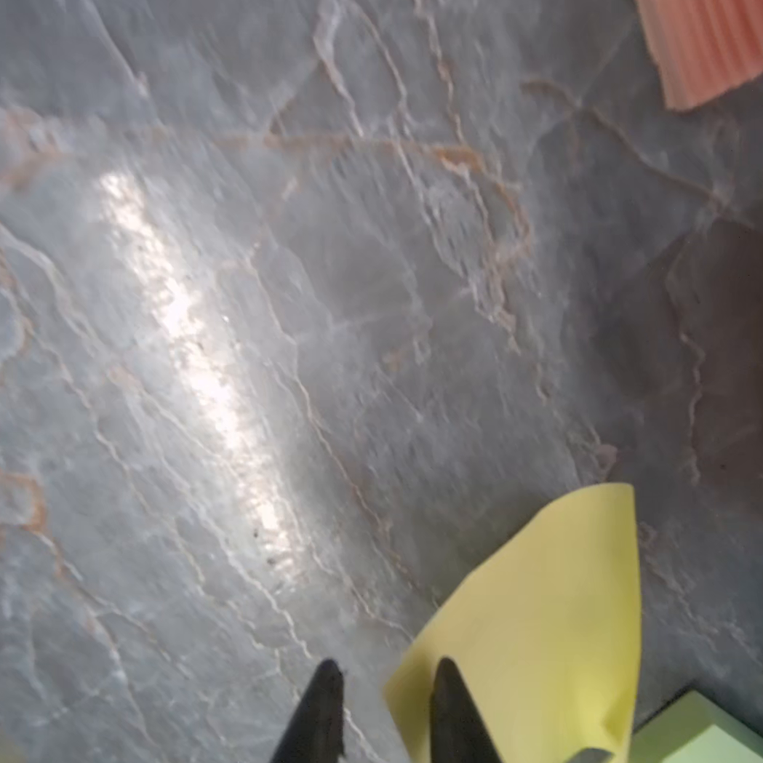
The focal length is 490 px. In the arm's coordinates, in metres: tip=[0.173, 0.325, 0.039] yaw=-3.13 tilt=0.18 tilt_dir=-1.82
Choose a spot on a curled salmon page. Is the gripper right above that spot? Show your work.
Curled salmon page: at (720, 36)
Going straight down, the gripper lands at: (379, 594)
Error right in the picture ≈ 0.055 m
Error up in the picture ≈ 0.109 m
Picture right, in the arm's axes = (cos(yaw), sin(yaw)) = (cos(-3.13), sin(-3.13)) = (-1.000, -0.012)
Picture up, in the arm's axes = (-sin(yaw), cos(yaw)) = (0.012, -1.000)
Move = error right × picture right + error up × picture up = 0.055 × (-1.000, -0.012) + 0.109 × (0.012, -1.000) = (-0.054, -0.110) m
Target = tip + move = (0.173, 0.325) + (-0.054, -0.110) = (0.119, 0.215) m
Distance to move = √((-0.054)² + (-0.110)²) = 0.123 m
Lined up (within 0.02 m)? 0.123 ≥ 0.02, so no
